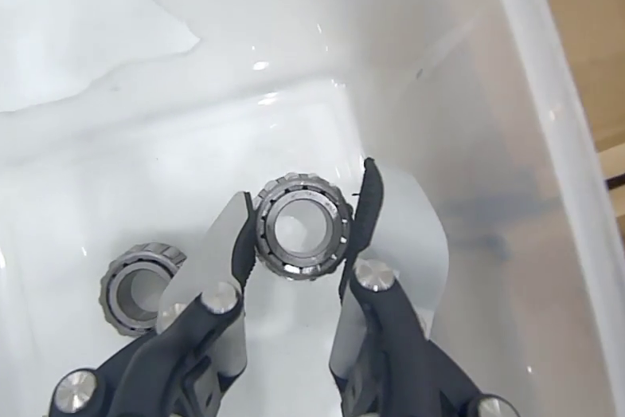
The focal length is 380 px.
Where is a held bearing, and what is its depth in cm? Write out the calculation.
Position in the image: (301, 264)
Edge pixels: (303, 174), (303, 280)
Size in pixels = 280 − 174 = 106 px
Actual size ≈ 3.4 cm
Distance from the camera = focal length × actual size / size in pixels = 380 × 3.4 / 106 = 12.2 cm
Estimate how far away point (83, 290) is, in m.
0.163
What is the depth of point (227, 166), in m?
0.169
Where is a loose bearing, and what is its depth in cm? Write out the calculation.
Position in the image: (139, 270)
Edge pixels: (116, 329), (155, 242)
Size in pixels = √((155 − 116)² + (329 − 242)²) = 95 px
Actual size ≈ 3.5 cm
Distance from the camera = focal length × actual size / size in pixels = 380 × 3.5 / 95 = 14.0 cm
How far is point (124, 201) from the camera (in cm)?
16.6
